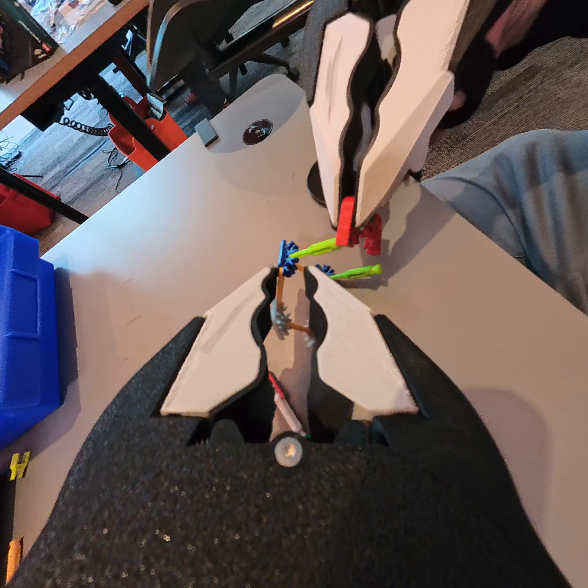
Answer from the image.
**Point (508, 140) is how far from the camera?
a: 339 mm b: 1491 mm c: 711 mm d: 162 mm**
a

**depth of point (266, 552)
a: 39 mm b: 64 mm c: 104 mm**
a

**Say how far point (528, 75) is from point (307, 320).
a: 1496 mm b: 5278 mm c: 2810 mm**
a

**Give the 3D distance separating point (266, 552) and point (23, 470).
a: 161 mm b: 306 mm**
b

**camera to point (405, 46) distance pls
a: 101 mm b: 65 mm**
a

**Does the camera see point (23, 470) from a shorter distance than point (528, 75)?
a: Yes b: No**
a

